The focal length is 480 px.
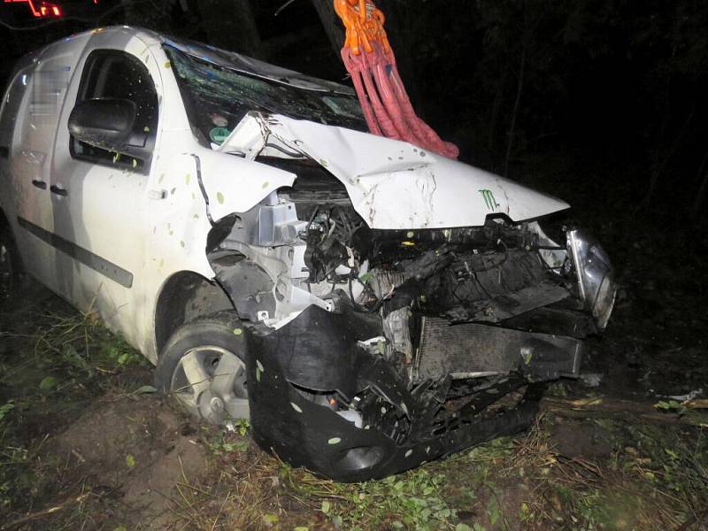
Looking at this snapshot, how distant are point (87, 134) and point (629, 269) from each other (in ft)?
16.5

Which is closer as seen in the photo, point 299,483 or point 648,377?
point 299,483

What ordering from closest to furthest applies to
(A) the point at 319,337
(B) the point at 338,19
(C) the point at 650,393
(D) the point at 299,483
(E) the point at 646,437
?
(A) the point at 319,337 < (D) the point at 299,483 < (E) the point at 646,437 < (C) the point at 650,393 < (B) the point at 338,19

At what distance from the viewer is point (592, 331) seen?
242 centimetres

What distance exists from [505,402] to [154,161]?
2.35 m

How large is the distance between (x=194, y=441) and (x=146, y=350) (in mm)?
542

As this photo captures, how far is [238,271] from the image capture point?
1987 mm

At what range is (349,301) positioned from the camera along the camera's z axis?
200cm

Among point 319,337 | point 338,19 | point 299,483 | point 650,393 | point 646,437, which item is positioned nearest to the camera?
point 319,337

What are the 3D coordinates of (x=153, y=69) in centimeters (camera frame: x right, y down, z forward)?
(-102, -99, 245)

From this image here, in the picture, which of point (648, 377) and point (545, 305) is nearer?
point (545, 305)

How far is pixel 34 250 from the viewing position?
3.30 meters

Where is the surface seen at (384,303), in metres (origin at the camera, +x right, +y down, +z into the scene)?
(0.13, 0.16, 2.06)

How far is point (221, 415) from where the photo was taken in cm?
241

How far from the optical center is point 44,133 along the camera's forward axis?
9.99 ft

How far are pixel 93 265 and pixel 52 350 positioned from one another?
81cm

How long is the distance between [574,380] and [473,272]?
4.75ft

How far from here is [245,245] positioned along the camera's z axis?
2047mm

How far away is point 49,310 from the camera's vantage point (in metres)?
3.63

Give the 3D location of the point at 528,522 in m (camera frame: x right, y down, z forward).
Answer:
(0.77, 1.13, 2.12)

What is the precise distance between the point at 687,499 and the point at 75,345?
11.4 feet

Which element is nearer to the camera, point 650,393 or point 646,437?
point 646,437

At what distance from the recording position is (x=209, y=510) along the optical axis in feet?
6.81
